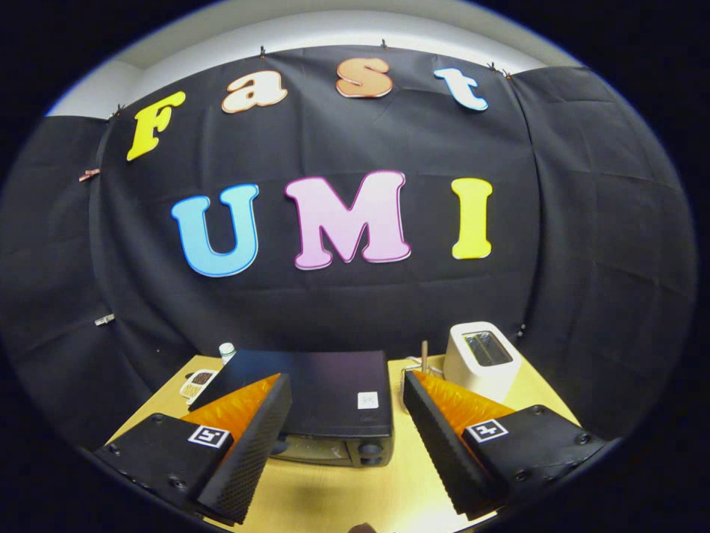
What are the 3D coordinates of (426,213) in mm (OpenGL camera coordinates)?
(228, 195, -742)

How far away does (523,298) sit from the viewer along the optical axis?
2.756 feet

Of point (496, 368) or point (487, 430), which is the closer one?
point (487, 430)

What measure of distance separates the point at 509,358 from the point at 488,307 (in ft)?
1.67

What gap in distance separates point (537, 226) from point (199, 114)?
1.42 metres

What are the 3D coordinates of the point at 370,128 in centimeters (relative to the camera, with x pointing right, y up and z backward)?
(5.3, 50.8, -66.6)

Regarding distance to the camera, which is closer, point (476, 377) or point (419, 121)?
point (476, 377)

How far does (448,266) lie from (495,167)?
1.545 ft

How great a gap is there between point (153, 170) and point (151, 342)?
782 millimetres

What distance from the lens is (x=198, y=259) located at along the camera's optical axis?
0.71m

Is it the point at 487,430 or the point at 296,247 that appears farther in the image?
the point at 296,247

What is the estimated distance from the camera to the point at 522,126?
67.1 cm

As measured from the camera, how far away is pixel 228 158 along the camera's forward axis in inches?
25.85

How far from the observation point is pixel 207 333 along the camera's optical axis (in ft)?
2.50

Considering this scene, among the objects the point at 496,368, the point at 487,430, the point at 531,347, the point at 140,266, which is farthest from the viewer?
the point at 531,347

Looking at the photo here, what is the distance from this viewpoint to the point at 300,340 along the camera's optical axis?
79.9 cm

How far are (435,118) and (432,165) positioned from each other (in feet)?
0.73

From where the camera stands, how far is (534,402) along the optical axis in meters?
0.33

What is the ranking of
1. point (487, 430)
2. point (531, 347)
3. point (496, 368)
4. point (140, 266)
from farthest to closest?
point (531, 347) → point (140, 266) → point (496, 368) → point (487, 430)

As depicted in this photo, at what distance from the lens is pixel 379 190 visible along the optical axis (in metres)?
0.70

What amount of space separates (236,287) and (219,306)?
11.5 centimetres

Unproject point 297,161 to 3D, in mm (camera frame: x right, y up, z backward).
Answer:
(-174, 371, -677)

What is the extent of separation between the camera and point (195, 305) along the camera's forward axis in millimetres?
739
